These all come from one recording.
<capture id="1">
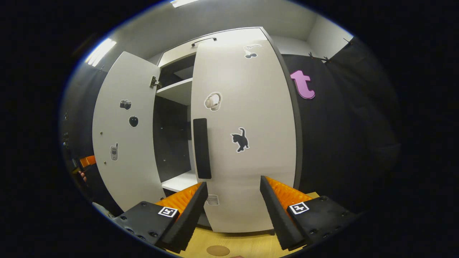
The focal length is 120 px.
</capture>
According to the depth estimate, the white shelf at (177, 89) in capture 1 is 42.7 centimeters from the camera.
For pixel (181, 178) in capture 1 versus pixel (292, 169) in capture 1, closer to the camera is pixel (292, 169) in capture 1.
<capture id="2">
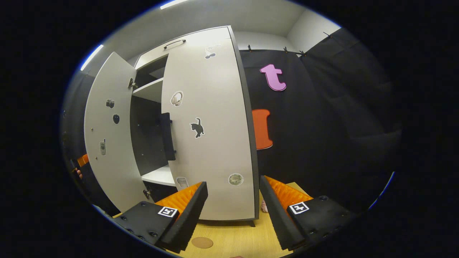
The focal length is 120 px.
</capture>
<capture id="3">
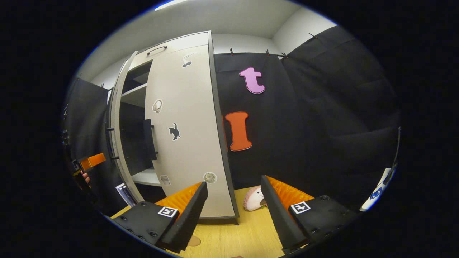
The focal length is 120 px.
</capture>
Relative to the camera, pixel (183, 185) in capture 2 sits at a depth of 32.4 centimeters.
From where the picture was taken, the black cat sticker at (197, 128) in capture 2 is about 31.0 centimeters away.
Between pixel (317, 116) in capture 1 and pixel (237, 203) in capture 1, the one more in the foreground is pixel (237, 203) in capture 1.
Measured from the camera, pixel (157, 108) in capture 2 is 63.1 centimeters away.
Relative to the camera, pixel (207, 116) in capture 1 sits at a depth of 29.7 centimeters.
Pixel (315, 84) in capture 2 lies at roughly 69.6 centimeters from the camera.
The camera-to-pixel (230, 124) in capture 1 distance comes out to 28.4 centimeters.
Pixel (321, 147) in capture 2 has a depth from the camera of 71.3 centimeters.
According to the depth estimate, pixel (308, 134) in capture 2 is 74.3 centimeters from the camera.
